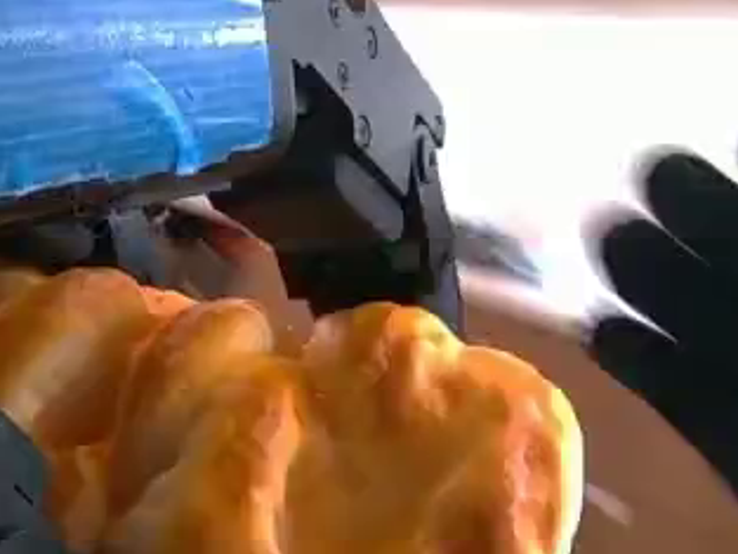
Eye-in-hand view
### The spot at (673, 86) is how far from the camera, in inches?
80.4 inches from the camera.

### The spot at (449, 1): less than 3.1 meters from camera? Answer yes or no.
Yes

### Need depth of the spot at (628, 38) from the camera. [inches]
Close to 83.5 inches.

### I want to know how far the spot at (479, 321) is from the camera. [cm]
Looks like 209.7 centimeters.

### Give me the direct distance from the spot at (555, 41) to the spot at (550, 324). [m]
Roughly 0.710 meters in a straight line.

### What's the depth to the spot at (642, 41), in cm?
Its depth is about 209.1 centimeters.

